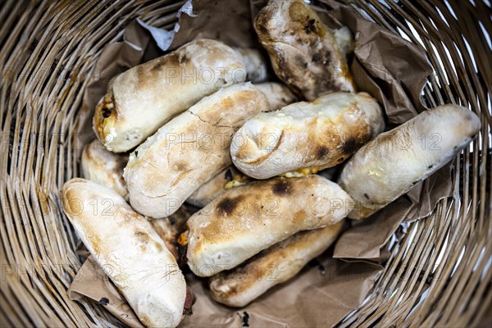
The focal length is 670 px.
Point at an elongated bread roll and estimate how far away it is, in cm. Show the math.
Location: (260, 219)
Opposite edges: (188, 247), (340, 188)
Apparent size = sqrt((340 - 188)**2 + (247 - 188)**2) = 163 px
Physical size ~ 14.5 cm
Depth = focal length * physical size / apparent size = 670 * 14.5 / 163 = 59.6 cm
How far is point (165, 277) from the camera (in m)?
0.589
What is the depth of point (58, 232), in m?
0.610
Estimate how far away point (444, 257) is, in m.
0.585
